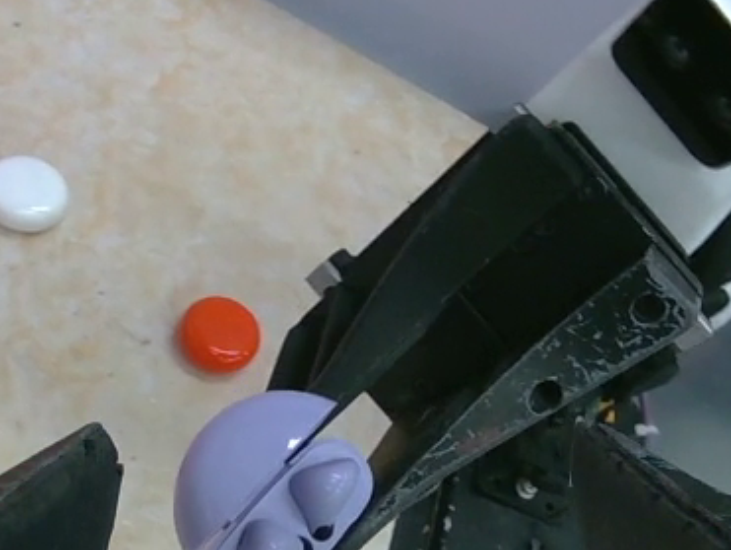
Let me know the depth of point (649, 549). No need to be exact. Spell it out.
eleven centimetres

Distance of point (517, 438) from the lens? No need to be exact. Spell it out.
fifty-one centimetres

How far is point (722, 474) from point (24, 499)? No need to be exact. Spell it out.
sixty centimetres

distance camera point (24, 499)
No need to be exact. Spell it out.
ten centimetres

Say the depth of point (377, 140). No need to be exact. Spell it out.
sixty-four centimetres

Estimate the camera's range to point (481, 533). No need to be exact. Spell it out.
forty-seven centimetres

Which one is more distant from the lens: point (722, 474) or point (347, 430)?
point (722, 474)

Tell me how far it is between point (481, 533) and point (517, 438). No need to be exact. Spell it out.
seven centimetres

